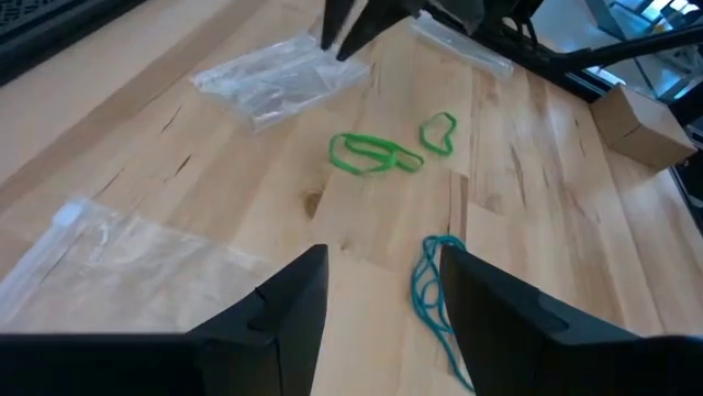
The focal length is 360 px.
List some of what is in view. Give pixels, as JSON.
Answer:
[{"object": "clear plastic bag", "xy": [279, 76]}]

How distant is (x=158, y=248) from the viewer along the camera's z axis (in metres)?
0.217

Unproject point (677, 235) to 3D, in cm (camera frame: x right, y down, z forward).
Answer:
(41.7, 4.5, 45.5)

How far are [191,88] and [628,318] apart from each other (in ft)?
1.476

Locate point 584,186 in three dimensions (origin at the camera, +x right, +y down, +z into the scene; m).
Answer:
(0.288, -0.019, 0.441)

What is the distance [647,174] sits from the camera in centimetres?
52.7

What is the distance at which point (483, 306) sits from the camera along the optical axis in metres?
0.077

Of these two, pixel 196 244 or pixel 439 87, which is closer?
pixel 196 244

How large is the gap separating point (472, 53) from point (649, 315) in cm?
39.7

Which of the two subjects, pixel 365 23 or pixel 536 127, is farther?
pixel 536 127

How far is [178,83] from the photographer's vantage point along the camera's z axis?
0.974 feet

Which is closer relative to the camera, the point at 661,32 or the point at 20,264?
the point at 20,264

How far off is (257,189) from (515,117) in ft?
1.227

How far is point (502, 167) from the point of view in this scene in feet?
1.310

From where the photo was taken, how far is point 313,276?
8.2cm

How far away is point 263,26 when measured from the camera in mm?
385

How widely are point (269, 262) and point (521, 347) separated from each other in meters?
0.194

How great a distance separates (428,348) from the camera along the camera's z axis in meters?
0.244
